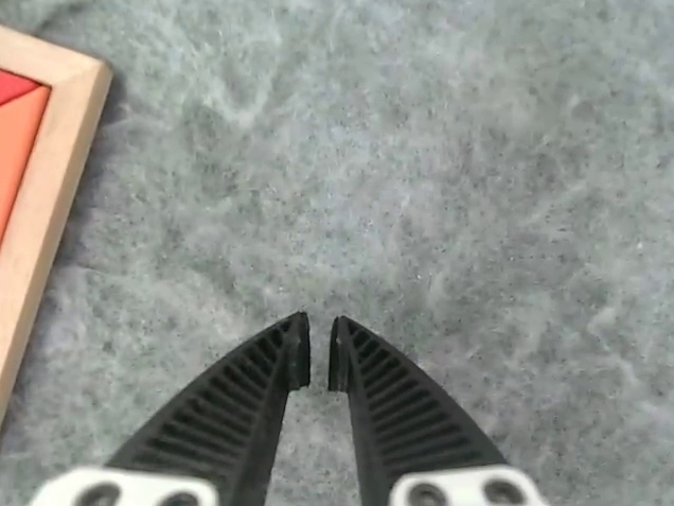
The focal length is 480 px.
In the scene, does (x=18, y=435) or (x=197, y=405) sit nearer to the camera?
(x=197, y=405)

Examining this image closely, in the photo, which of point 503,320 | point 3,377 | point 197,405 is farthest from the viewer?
point 503,320

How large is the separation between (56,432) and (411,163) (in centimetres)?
12.8

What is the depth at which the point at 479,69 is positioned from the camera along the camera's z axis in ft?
0.494

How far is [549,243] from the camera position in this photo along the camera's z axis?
0.153 meters

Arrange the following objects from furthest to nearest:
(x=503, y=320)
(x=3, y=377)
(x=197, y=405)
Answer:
(x=503, y=320) > (x=3, y=377) > (x=197, y=405)

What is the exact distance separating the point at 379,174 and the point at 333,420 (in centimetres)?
7.6

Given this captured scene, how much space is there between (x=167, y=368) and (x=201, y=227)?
0.041 m

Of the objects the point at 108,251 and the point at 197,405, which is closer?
the point at 197,405

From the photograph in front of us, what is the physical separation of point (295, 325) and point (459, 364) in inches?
2.27

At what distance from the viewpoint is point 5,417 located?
0.436 feet

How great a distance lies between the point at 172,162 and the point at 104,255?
0.032 metres

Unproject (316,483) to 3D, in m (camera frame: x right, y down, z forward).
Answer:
(-0.006, 0.069, 0.144)

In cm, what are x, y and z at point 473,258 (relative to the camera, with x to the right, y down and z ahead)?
(4.3, 0.2, 15.0)

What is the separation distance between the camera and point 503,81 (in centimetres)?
15.2

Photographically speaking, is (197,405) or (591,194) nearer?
(197,405)

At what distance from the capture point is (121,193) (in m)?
0.137

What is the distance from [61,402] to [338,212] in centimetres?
9.4

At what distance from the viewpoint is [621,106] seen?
157 mm

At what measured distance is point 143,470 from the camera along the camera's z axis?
76 mm

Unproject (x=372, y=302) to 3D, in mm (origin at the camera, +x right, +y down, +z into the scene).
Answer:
(11, 15, 147)

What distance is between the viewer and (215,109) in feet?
0.458

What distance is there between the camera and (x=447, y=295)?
0.149 m
